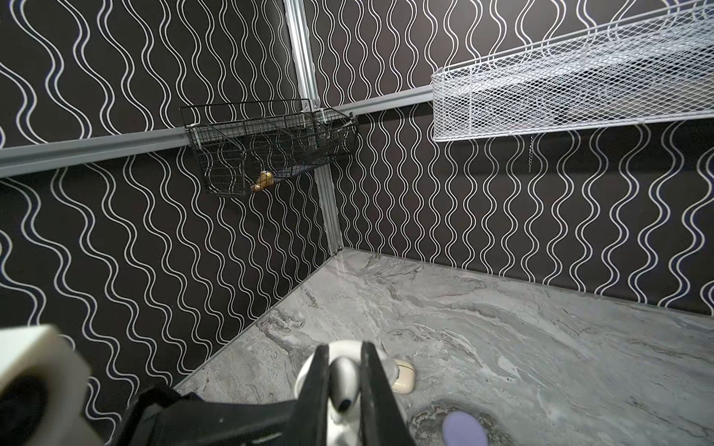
TCP-closest the white earbud seen at (344, 385) or the lilac case seen at (463, 428)	the white earbud
